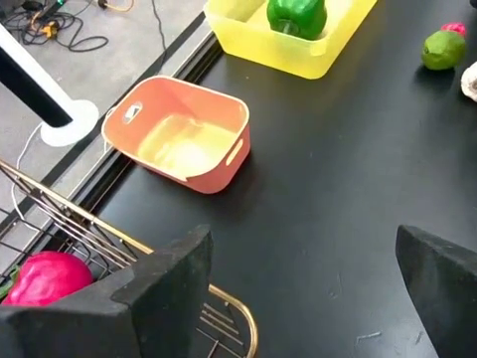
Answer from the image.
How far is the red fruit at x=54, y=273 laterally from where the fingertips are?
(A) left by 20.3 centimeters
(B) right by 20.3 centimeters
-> A
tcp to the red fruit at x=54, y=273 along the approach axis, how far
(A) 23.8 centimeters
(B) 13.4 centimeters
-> B
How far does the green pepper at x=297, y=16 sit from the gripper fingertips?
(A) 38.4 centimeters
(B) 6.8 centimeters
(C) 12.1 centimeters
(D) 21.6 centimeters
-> A
